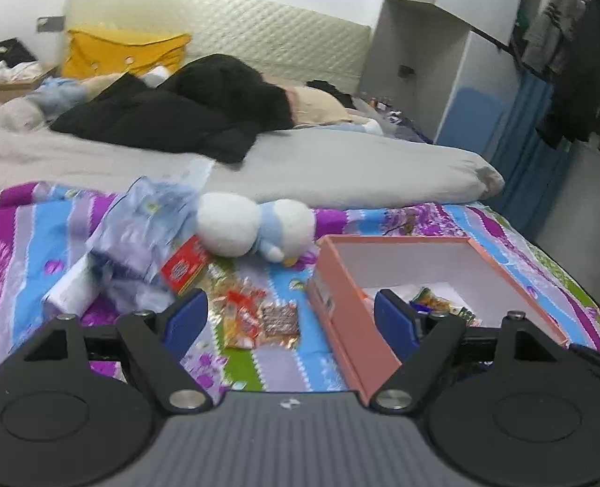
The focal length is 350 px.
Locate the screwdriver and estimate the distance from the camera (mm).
Not found.
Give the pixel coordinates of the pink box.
(339, 290)
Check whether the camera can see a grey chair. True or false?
False.
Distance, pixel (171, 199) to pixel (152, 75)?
Approximately 770 millimeters.
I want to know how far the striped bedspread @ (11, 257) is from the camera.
Approximately 442 millimeters.
